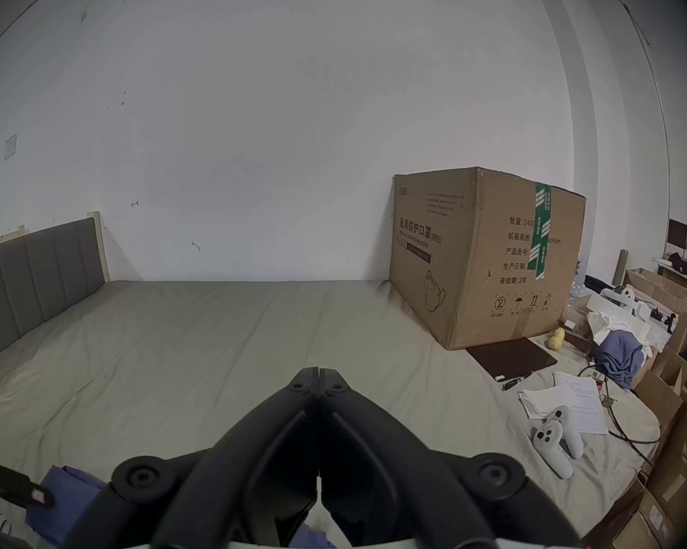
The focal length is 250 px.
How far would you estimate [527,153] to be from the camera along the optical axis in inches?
45.61

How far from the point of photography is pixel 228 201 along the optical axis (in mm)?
1023

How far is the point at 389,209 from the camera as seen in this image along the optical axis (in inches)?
45.36

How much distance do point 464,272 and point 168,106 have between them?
4.509ft

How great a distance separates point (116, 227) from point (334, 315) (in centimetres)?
119.6

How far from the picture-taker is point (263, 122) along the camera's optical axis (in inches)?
36.91

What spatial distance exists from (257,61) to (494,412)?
148.5 cm

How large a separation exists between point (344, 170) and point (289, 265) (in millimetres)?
501

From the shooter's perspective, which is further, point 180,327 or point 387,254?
point 387,254

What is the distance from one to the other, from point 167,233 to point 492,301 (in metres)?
1.338

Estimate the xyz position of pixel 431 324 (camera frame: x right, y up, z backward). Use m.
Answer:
(0.286, -0.161, -0.793)

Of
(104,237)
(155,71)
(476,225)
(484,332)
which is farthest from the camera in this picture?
(104,237)

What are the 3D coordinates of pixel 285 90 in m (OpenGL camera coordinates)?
(-0.233, 0.804, -0.905)

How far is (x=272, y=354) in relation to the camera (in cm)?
61.9

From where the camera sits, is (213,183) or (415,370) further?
(213,183)

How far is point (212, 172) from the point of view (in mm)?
969

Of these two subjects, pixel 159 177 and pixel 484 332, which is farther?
pixel 159 177

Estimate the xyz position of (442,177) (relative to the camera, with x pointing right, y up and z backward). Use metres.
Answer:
(0.306, 0.289, -0.707)

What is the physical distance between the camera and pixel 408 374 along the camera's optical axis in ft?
1.902

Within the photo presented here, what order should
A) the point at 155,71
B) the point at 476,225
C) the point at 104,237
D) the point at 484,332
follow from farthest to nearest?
the point at 104,237
the point at 155,71
the point at 484,332
the point at 476,225

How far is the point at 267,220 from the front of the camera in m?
1.081

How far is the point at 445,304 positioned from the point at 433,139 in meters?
0.819

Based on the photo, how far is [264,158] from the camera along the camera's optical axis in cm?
99.1
